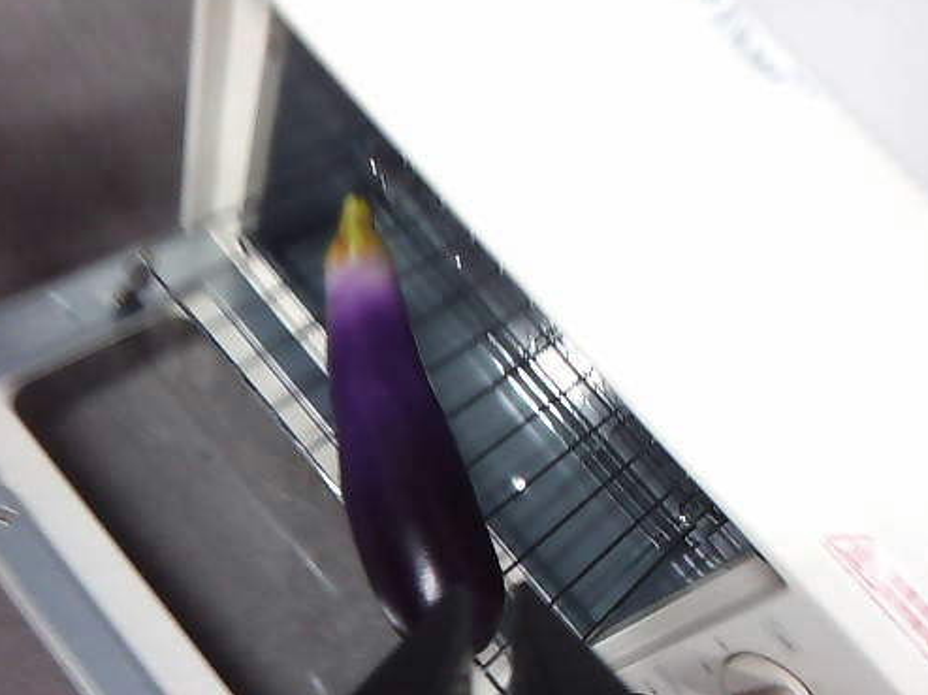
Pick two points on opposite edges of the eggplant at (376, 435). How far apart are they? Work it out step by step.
Real size ≈ 4.1 cm
Opposite edges: (340, 448), (441, 412)
Apparent size = √((441 - 340)² + (448 - 412)²) = 107 px
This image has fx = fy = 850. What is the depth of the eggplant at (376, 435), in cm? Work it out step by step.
Depth = focal length × real size / apparent size = 850 × 4.1 / 107 = 32.6 cm
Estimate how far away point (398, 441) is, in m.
0.315
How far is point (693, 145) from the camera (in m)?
0.331
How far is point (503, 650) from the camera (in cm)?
40.5
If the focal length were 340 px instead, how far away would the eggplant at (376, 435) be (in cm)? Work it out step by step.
Depth = focal length × real size / apparent size = 340 × 4.1 / 107 = 13.0 cm
